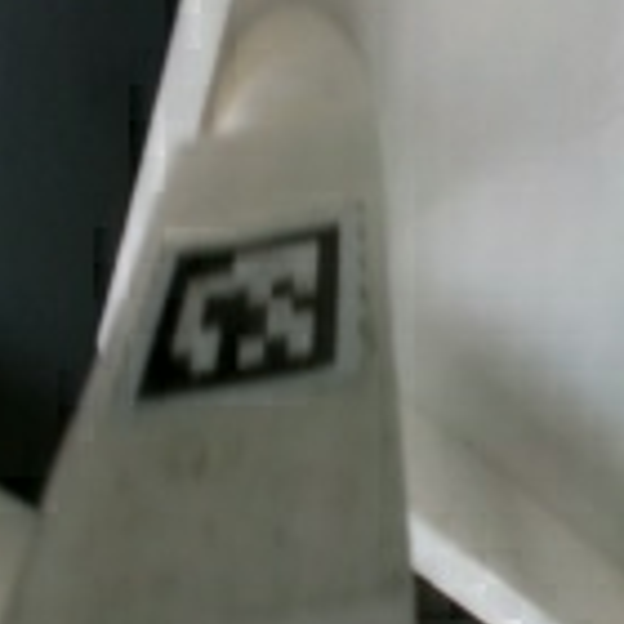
1. If I'm looking through this camera, how far away is the leg at [238, 541] (centimeters)?
5.5
2. Work out whether pixel [318, 617] or pixel [104, 2] is the more distant one.
pixel [104, 2]
3. Pixel [430, 15] is how far from the camera (centimeters)?
13.8
4. How far into the scene is pixel [28, 265], counting from the camera (centimeters)?
15.2
5. For this image, determine the depth of pixel [158, 46]. (Unit: centimeters)
14.0
6. Please report the distance between the lens and pixel [20, 465]. (Unit: centimeters)
16.6
7. Find the distance between pixel [11, 11] and the camera. (Unit: centimeters)
13.8
8. how far between pixel [11, 11] and the leg at [238, 541]
(Unit: centimeters)
10.6
